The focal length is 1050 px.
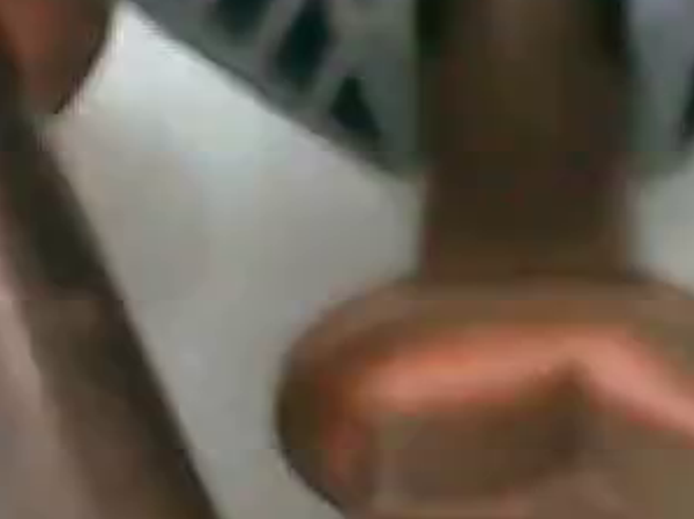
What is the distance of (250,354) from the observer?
0.140 m

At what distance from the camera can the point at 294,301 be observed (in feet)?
0.454

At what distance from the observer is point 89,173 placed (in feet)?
0.432

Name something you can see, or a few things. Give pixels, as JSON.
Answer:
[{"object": "bolt", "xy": [527, 448]}, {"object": "bolts", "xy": [47, 422]}]

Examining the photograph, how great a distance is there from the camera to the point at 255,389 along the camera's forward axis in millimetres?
141

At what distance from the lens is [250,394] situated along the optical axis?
14.1 centimetres

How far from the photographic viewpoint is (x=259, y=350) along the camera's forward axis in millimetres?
140

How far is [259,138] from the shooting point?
0.434ft
